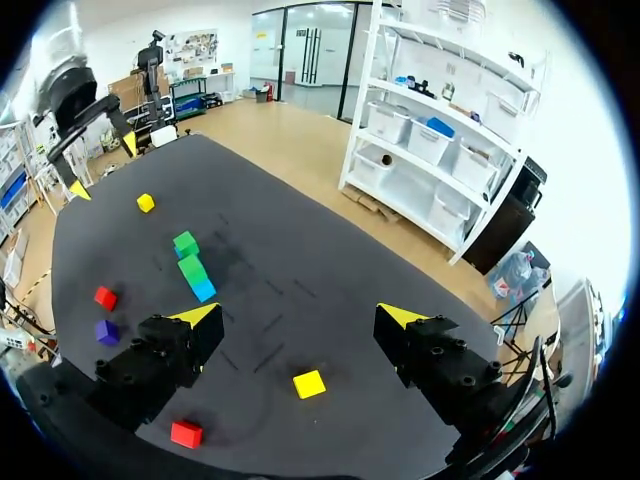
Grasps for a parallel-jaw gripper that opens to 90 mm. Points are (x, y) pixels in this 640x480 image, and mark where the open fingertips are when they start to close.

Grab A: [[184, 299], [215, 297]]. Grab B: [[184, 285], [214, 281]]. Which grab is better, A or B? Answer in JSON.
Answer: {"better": "B", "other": "misses"}

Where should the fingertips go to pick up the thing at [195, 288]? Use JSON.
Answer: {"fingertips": [[184, 287], [212, 271]]}

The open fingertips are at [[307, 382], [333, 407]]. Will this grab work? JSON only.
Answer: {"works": false, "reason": "finger_hits_object"}

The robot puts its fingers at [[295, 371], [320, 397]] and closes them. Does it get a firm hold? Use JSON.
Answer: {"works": true}

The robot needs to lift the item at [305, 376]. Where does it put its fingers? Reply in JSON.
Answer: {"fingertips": [[287, 390], [326, 378]]}

